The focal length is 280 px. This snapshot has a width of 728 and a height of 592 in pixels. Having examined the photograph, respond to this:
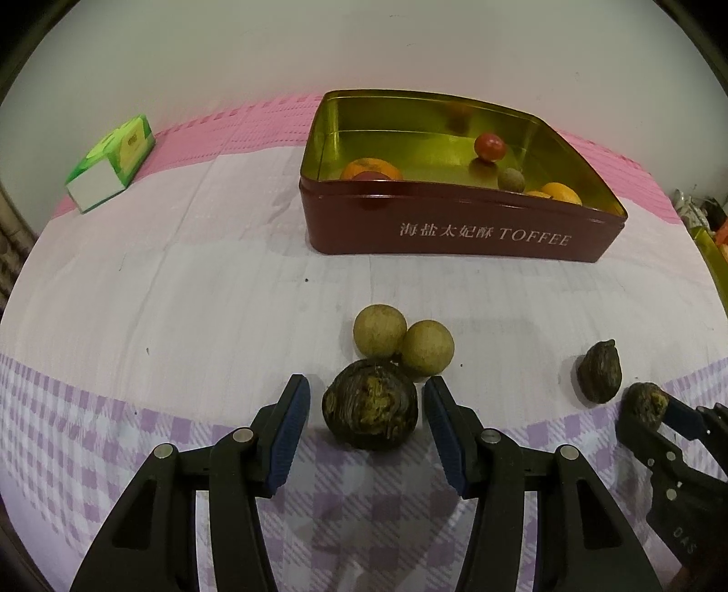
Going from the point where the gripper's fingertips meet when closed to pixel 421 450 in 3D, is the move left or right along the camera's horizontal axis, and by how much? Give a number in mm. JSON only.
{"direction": "right", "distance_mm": 25}

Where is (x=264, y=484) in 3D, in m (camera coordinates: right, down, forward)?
(-0.028, 0.048, 0.062)

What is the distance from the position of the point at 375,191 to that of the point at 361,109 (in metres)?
0.17

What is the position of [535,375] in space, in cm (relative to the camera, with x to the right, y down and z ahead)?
(9.1, 3.6, 12.8)

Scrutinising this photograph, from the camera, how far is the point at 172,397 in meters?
0.12

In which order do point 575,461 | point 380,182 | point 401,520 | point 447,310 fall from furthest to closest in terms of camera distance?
point 447,310, point 380,182, point 401,520, point 575,461

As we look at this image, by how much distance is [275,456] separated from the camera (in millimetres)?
73

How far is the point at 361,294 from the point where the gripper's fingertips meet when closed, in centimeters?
4.7

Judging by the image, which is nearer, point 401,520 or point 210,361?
point 401,520

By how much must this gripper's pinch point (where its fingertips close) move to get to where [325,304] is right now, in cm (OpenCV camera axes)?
(-2.1, -3.7, 1.8)

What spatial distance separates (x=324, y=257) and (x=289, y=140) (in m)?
0.17

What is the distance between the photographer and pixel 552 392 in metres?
0.12

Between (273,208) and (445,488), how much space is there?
20.3 centimetres

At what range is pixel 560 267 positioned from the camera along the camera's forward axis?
0.17 metres

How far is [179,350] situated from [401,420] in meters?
0.12

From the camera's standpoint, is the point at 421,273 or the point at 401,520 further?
the point at 421,273

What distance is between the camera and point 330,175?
8.16 inches

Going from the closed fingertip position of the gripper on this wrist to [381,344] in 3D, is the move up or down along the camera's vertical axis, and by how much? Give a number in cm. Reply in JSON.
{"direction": "up", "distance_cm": 1.9}

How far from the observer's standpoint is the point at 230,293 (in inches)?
5.93

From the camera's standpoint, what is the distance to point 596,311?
14.8cm

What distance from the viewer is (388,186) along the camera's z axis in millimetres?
125

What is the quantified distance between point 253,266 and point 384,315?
91 mm

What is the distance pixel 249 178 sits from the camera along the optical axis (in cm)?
20.9

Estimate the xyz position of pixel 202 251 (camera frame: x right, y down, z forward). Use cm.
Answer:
(-11.2, -3.9, 16.7)

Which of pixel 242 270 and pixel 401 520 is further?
pixel 242 270

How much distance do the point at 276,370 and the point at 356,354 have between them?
40 millimetres

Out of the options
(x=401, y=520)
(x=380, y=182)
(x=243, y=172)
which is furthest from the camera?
(x=243, y=172)
